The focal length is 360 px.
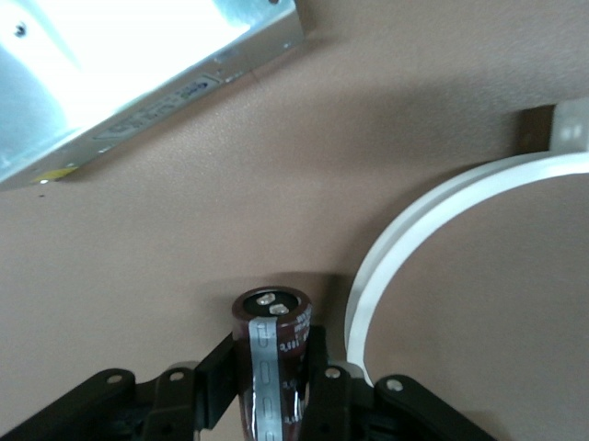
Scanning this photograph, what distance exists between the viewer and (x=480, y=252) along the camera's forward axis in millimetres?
153

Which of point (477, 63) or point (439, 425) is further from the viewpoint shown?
point (477, 63)

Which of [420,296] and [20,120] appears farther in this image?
[420,296]

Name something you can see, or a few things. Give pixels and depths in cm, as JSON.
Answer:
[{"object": "capacitor", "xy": [272, 355], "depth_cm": 12.6}]

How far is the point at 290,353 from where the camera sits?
0.419ft

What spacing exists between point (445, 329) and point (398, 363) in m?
0.028

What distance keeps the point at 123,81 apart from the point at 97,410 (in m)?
0.098

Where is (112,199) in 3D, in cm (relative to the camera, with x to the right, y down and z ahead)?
(-8.4, -1.1, 16.2)

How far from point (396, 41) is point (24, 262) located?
19.8 cm

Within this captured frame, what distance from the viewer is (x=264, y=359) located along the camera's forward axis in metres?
0.127

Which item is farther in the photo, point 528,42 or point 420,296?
point 420,296

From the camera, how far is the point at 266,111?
0.479ft

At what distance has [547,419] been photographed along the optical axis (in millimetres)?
172

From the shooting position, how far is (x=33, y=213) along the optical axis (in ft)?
0.548

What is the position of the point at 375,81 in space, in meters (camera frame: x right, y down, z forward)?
(0.031, -0.056, 0.139)

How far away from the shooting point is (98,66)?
0.365 ft

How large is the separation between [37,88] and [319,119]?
0.098 meters

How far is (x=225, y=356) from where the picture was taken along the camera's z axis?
0.132 metres
